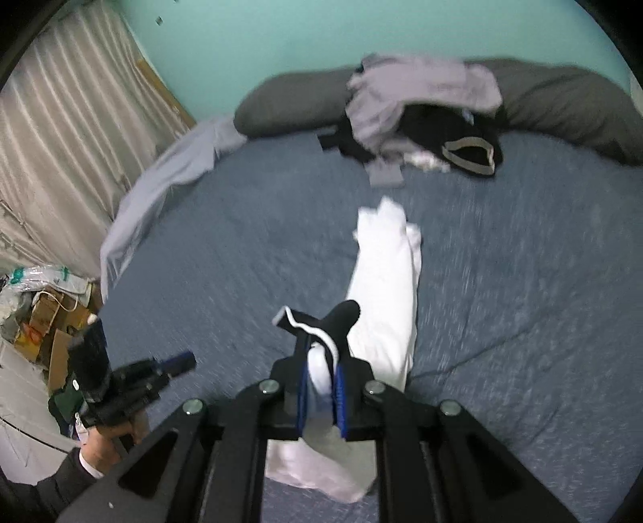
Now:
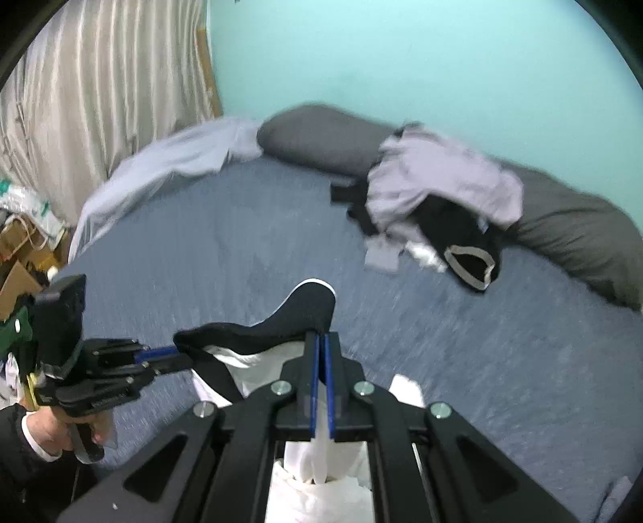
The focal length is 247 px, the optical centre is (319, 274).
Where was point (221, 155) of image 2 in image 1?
[209, 154]
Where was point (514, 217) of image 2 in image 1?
[497, 102]
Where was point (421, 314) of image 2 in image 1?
[439, 210]
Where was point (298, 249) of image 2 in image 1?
[306, 197]
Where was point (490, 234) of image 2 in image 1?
[480, 125]
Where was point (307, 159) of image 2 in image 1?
[288, 125]
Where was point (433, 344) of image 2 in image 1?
[460, 232]
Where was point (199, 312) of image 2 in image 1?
[232, 283]
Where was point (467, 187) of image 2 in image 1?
[439, 87]
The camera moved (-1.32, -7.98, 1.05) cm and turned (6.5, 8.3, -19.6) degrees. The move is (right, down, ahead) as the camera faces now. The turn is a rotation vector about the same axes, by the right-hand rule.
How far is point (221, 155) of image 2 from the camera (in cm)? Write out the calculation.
Same point in image 1: (209, 154)
Lens distortion: too large to triangulate
Depth ~ 104.2 cm
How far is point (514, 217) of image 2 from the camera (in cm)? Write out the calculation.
Same point in image 1: (497, 102)
Lens distortion: too large to triangulate
Depth ~ 53.4 cm
